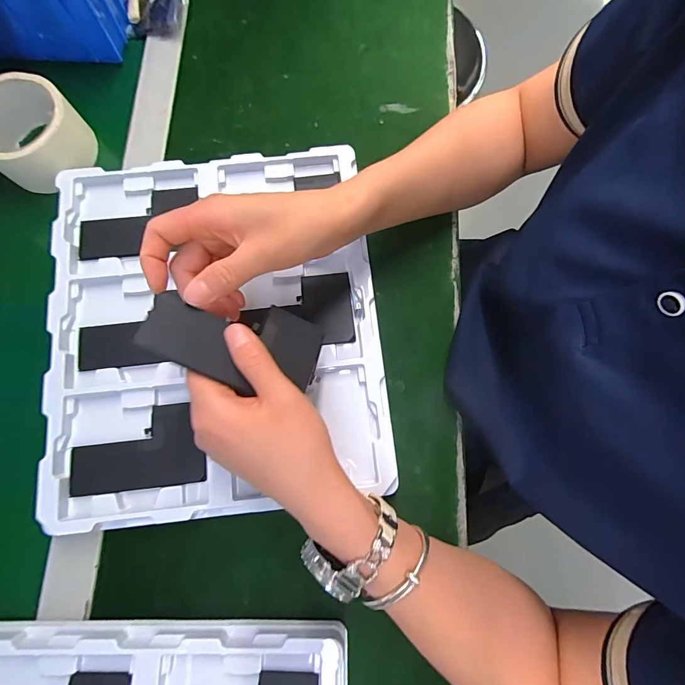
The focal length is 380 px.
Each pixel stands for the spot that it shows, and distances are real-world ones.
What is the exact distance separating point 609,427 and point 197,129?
1.441ft

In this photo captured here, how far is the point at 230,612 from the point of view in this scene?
302mm

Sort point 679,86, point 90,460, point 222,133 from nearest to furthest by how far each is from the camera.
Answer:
point 679,86 < point 90,460 < point 222,133

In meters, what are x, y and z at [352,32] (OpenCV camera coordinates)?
(0.012, -0.346, 0.424)

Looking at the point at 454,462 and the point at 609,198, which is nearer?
the point at 609,198

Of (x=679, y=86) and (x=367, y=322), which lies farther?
(x=367, y=322)

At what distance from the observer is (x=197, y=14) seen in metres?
0.428

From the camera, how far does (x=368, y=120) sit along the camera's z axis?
0.400m

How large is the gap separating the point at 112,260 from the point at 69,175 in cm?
9.2

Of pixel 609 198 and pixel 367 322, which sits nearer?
pixel 609 198

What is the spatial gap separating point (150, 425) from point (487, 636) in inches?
11.44

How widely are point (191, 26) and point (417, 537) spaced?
1.840 feet

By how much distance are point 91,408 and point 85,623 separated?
0.163 m

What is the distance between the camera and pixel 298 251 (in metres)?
0.250

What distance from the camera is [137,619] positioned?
29.9 cm

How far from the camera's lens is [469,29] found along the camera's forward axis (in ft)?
2.596

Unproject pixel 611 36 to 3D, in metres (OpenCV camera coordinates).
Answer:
(0.169, -0.192, 0.239)

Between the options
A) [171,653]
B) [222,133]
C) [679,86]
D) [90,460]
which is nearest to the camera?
[679,86]

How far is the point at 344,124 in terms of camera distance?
0.398 metres

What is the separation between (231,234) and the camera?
9.33 inches

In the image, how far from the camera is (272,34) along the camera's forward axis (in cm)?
42.9

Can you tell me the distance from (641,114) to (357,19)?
1.167 ft

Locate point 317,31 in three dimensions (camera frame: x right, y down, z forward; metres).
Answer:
(-0.029, -0.352, 0.431)
